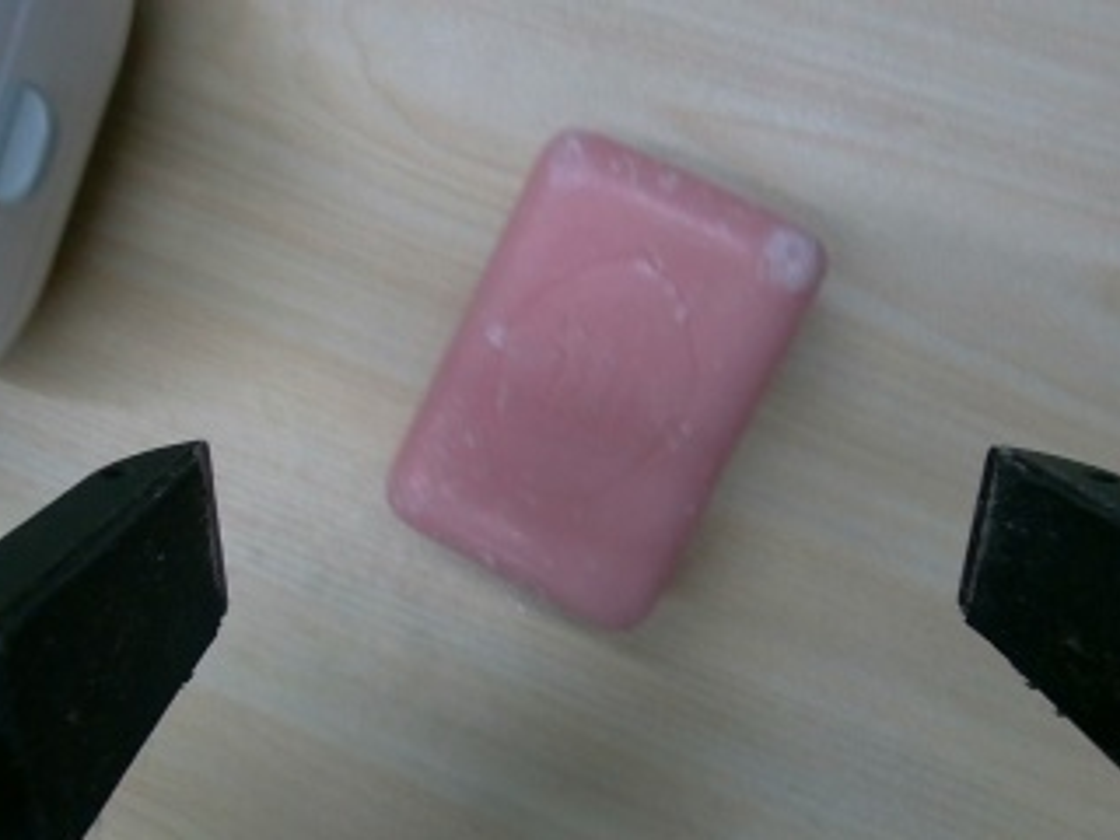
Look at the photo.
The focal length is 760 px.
With the gripper opened to 2 cm, will the pink soap bar at pixel [649, 288] fit between the fingers? Answer in JSON.
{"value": false}
